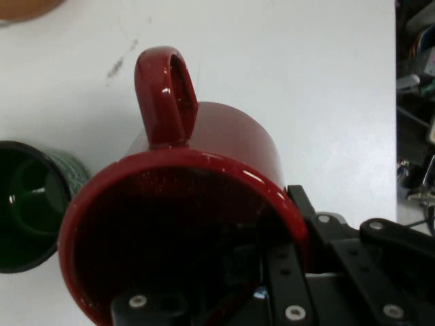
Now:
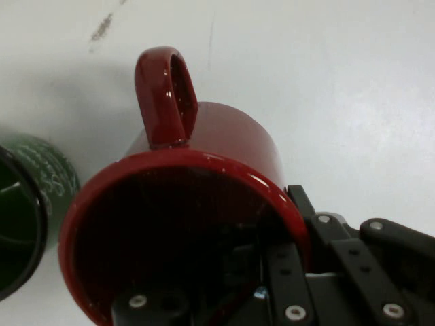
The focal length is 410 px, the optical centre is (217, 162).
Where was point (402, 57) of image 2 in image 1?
[346, 90]
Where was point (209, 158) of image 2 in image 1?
moved
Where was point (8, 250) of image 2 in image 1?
[37, 238]
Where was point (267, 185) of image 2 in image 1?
moved
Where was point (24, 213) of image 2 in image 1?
[50, 210]
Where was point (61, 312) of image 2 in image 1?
hidden
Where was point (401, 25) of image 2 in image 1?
[344, 65]
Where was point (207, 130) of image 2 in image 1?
moved
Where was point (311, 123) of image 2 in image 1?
[276, 140]
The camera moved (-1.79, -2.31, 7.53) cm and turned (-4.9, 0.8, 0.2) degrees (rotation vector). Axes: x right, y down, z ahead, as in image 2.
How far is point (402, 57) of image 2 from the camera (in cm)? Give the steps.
Same point in image 1: (346, 90)
Lens distortion: small
With the camera's turn undone = (346, 90) rotated by (4.9, -0.8, -0.2) degrees = (342, 53)
Parallax in x = 342 − 402 = -60 px
Pixels from centre = 342 − 217 = 125 px
Depth = (focal length × move right − pixels from centre × move ahead) / parallax = (410 × (-1.79) − 125 × 7.53) / (-60) = (-733.9 − 941.25) / (-60) = -1675.15 / (-60) = 27.9 cm
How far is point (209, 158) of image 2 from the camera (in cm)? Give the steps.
Same point in image 1: it moved, so can't triangulate
Estimated depth ≈ 13.3 cm
